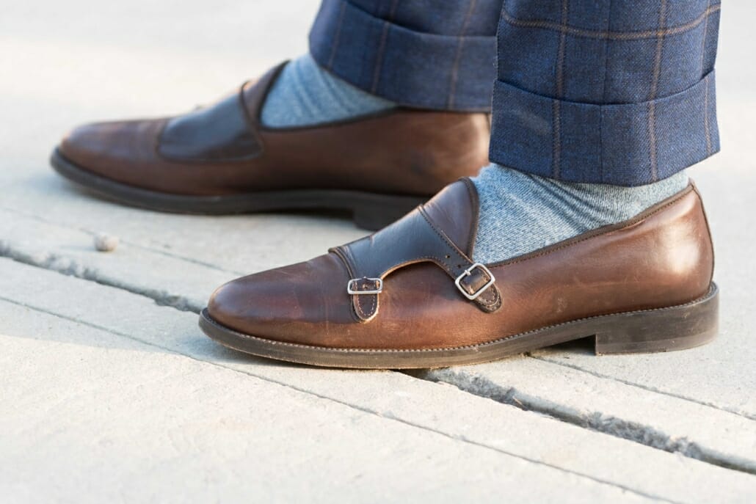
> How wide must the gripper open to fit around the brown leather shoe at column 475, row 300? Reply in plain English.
Best guess: 104 mm.
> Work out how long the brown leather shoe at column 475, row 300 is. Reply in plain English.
Roughly 290 mm.
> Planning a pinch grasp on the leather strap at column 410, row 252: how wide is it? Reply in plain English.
My estimate is 70 mm.
